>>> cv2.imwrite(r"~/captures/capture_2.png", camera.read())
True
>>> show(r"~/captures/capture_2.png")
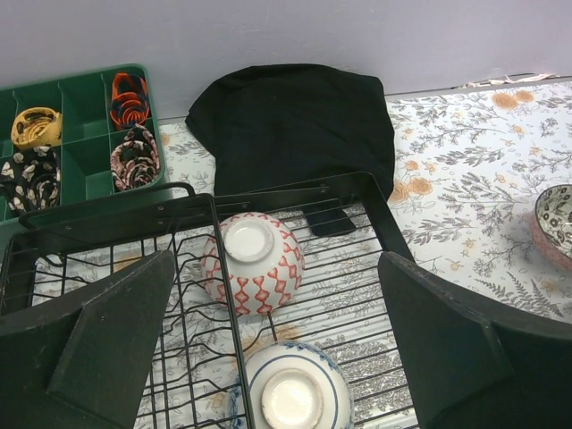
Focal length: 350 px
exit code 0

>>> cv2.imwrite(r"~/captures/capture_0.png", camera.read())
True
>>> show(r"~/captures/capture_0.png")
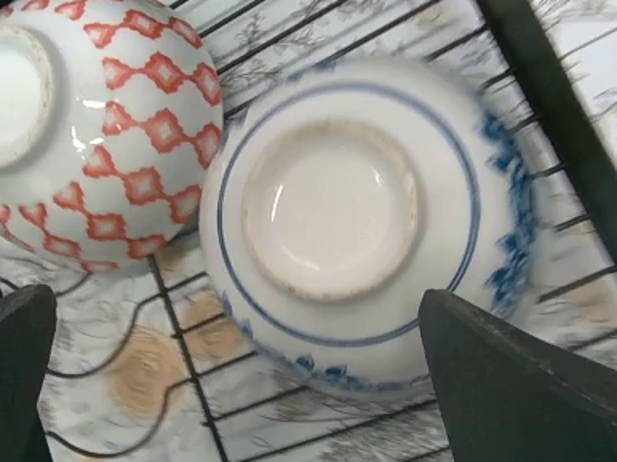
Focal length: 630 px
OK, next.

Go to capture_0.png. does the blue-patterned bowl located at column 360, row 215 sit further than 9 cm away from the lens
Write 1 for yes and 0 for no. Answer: 1
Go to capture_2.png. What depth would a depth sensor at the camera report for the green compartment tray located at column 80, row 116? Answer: Roughly 52.9 cm from the viewpoint.
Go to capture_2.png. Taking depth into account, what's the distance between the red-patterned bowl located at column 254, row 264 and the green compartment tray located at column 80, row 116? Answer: Around 38.9 cm.
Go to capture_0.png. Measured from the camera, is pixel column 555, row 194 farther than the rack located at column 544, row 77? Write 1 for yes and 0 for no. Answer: 1
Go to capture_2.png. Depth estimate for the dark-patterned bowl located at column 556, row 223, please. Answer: Roughly 44.2 cm from the viewpoint.
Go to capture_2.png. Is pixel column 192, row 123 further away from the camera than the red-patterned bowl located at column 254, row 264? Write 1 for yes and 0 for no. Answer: 1
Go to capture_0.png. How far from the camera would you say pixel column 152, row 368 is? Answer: Roughly 27.0 cm.
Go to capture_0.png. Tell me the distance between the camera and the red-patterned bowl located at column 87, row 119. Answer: 20.1 cm, roughly.
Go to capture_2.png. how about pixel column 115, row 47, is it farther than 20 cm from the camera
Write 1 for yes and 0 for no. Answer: 1
